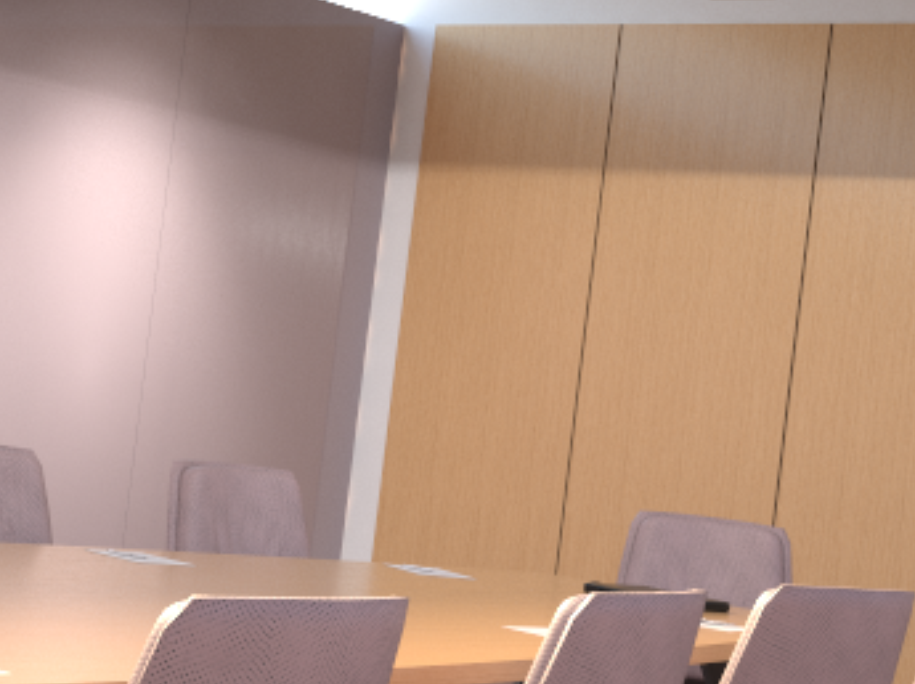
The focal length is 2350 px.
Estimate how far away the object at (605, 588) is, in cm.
618.0
